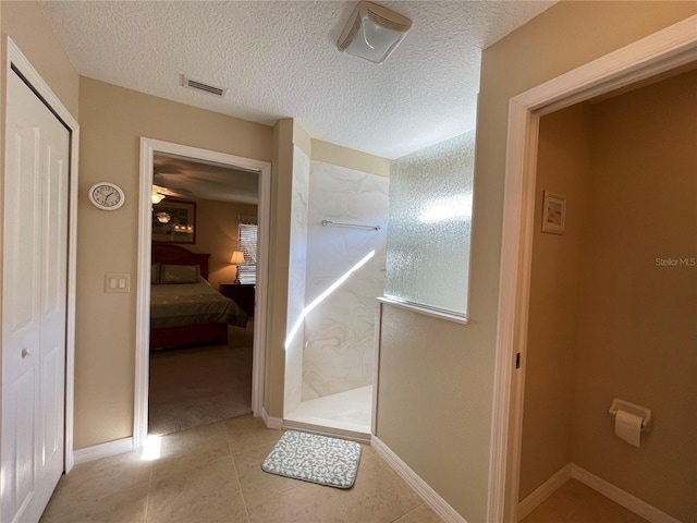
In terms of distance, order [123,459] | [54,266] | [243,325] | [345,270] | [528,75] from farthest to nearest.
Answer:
[243,325] > [345,270] > [123,459] > [54,266] > [528,75]

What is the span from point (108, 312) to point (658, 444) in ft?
10.8

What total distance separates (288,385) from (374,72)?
223 centimetres

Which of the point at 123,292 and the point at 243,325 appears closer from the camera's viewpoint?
the point at 123,292

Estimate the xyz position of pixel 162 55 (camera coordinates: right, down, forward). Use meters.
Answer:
(-0.99, -1.10, 1.56)

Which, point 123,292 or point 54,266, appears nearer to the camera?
point 54,266

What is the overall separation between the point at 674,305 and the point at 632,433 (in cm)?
72

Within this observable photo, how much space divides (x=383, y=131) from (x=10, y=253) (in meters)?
2.22

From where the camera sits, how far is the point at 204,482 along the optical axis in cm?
172

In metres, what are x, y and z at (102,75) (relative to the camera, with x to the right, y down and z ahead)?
(-1.48, -1.12, 1.77)

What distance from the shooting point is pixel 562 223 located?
5.42ft

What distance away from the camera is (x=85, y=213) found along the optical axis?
1.80 metres

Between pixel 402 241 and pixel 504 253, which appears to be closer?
pixel 504 253

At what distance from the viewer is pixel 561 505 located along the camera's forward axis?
1.69 metres

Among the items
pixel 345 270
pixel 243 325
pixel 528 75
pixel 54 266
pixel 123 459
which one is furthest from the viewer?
pixel 243 325

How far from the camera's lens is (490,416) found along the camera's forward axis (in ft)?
4.44

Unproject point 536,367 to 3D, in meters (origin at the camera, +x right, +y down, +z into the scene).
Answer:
(1.05, 0.59, 1.65)

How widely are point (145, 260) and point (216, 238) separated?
409cm

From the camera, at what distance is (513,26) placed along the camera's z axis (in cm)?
127

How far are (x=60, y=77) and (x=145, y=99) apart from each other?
0.48 m

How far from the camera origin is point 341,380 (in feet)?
9.39

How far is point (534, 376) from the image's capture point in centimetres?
164

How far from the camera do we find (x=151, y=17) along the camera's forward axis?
1.32 m
